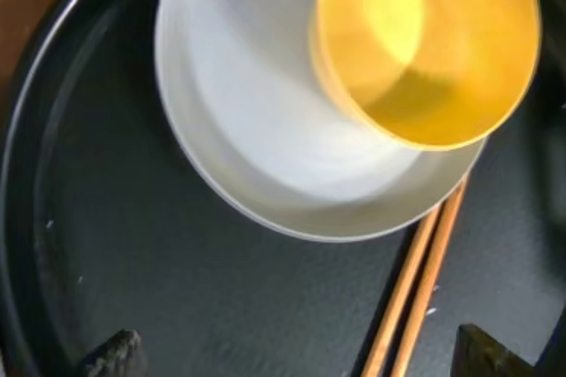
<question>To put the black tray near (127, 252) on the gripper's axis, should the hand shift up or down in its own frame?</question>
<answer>Down</answer>
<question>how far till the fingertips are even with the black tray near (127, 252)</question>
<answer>5.2 inches</answer>
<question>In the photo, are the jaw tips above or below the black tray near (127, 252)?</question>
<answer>Below</answer>
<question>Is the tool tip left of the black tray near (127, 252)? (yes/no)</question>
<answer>No</answer>
